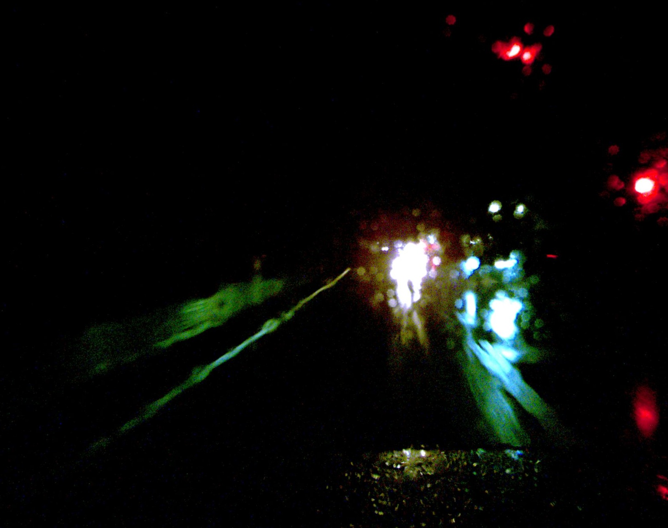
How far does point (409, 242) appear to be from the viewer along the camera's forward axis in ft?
155

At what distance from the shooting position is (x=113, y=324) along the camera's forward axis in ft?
15.9

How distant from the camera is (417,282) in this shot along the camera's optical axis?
16.2 meters

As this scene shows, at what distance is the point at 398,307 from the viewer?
398 inches

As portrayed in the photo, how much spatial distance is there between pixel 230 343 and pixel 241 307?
1.72m

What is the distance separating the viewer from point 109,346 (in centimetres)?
480

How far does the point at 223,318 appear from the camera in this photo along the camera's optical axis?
7.65m

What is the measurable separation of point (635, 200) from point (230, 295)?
34.3 ft

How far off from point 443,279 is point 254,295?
4457 cm

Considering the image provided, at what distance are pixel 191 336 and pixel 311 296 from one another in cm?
604

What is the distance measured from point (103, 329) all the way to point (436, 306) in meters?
7.54

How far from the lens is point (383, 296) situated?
1259 centimetres

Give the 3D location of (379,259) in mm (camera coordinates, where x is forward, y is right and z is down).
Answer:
(37196, 4437, -371)

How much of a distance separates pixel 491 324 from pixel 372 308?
11.2 ft

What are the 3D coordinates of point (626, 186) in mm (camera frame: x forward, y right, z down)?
(30460, 25868, -6839)

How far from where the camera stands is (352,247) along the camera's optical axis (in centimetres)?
6125

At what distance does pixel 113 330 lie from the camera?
489cm

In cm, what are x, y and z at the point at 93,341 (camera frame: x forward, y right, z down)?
(459, -249, 82)
